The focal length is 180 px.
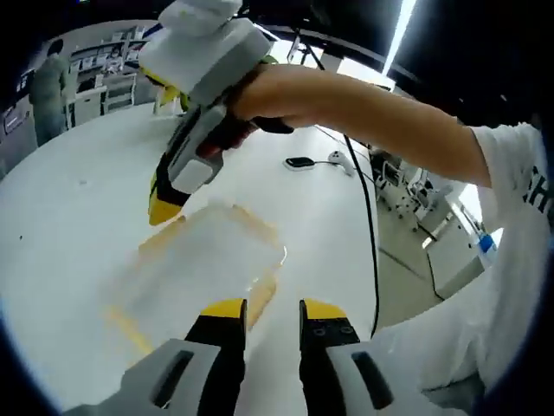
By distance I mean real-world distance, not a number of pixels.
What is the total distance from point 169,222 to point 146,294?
4.75 inches

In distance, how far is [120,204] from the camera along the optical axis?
0.237 meters

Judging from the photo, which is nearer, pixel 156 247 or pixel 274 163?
pixel 156 247

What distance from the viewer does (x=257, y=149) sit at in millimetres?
543

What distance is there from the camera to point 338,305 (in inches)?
9.23

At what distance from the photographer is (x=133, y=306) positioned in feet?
0.485

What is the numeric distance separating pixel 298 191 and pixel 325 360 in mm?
396

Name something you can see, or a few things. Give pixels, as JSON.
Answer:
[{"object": "white table", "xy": [70, 199]}, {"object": "black cable", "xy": [370, 225]}, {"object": "clear plastic container", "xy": [203, 269]}]

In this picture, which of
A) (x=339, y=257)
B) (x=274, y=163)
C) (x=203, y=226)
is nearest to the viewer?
(x=203, y=226)

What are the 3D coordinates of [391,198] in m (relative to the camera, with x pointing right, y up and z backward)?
(1.964, 0.288, -2.591)

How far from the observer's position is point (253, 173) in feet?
1.396

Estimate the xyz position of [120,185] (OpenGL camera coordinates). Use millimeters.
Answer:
(-303, 60, -265)

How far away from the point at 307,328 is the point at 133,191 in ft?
1.149

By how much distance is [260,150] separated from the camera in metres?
0.541

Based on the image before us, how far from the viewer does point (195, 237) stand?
0.822 feet

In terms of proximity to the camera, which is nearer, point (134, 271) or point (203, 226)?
point (134, 271)

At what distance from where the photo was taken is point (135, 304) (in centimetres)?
15.0

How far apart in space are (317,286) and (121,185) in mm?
399
